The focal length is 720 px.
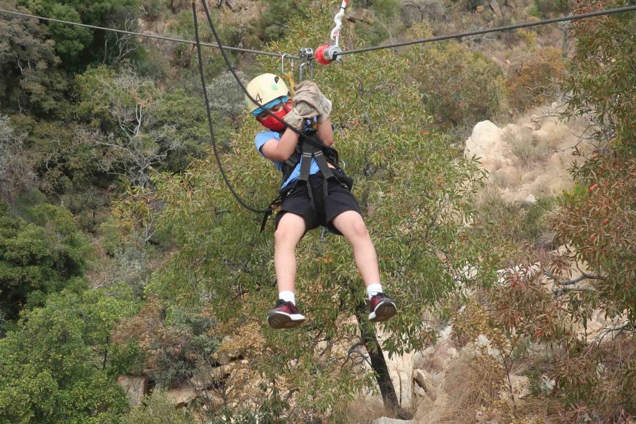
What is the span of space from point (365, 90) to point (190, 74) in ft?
67.8

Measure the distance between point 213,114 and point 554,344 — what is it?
53.9 ft

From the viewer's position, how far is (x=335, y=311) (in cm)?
838

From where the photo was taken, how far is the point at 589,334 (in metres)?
9.56

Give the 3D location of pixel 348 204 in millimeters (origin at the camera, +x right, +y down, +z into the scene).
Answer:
(197, -48, 4645)

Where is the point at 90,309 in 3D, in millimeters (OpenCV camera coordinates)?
(-4304, 1844, 13695)

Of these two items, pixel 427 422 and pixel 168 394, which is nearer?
pixel 427 422

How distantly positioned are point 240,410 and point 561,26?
23186 millimetres

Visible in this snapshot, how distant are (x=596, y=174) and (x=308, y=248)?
122 inches

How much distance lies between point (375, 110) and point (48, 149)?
1734 cm

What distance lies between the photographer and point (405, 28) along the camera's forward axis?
32.8 metres

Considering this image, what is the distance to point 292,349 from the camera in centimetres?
823

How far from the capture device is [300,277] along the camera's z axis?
8023 mm

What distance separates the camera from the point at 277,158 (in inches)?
187

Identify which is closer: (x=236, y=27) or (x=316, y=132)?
(x=316, y=132)

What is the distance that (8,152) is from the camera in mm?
21359

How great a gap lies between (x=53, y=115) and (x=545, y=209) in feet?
54.2

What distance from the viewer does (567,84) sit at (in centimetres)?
783

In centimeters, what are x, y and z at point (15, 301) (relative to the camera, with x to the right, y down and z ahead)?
(-728, 216, 1745)

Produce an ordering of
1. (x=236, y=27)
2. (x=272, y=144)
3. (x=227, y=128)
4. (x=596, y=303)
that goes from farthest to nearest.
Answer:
(x=236, y=27) > (x=227, y=128) > (x=596, y=303) > (x=272, y=144)

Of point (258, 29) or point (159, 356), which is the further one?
point (258, 29)

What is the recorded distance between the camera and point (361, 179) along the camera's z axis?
884 centimetres

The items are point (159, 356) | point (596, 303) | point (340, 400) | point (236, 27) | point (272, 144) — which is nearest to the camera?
point (272, 144)
